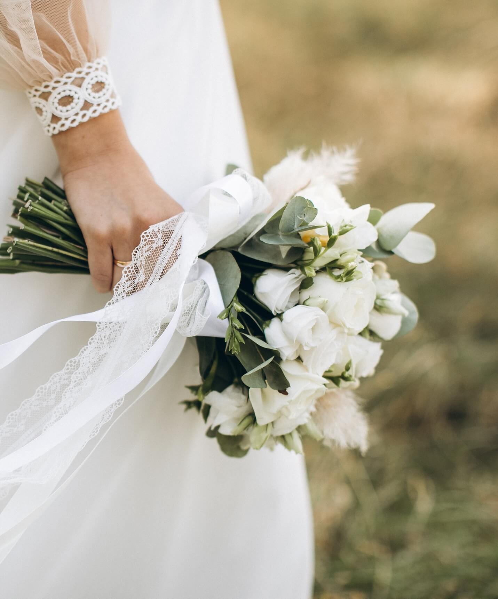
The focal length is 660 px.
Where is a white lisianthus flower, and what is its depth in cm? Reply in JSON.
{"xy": [386, 303], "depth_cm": 56.4}
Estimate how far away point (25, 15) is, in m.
0.479
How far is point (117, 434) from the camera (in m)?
0.567
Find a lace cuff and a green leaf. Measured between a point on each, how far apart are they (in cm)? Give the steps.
Lace cuff: at (75, 97), depth: about 51.7 cm
Green leaf: at (269, 252), depth: about 52.2 cm
Difference across the image: about 19.4 cm
Depth difference = 52.2 - 51.7 = 0.5 cm
Straight-line distance = sqrt(difference across the image^2 + depth difference^2) = sqrt(19.4^2 + 0.5^2) = 19.4 cm
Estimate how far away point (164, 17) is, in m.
0.585
